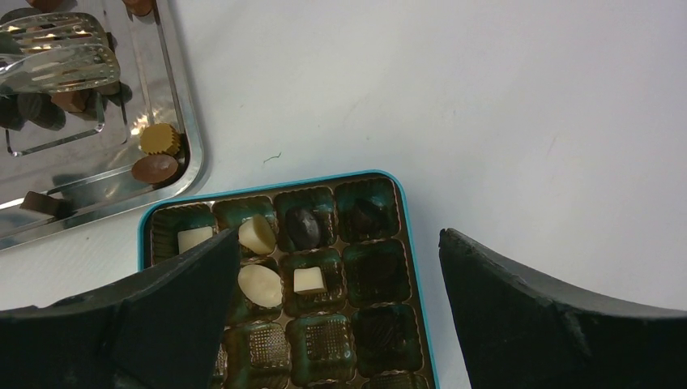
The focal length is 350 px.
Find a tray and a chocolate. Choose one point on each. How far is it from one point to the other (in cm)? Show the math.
Tray: pixel (70, 164), depth ≈ 30.9 cm
Chocolate: pixel (304, 230), depth ≈ 26.0 cm
Gap across the image ≈ 22.1 cm
Depth gap = 30.9 - 26.0 = 4.9 cm
Total distance = sqrt(gap across the image^2 + depth gap^2) = sqrt(22.1^2 + 4.9^2) = 22.6 cm
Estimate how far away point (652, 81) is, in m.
0.310
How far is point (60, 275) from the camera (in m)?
0.288
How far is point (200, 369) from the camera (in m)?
0.108
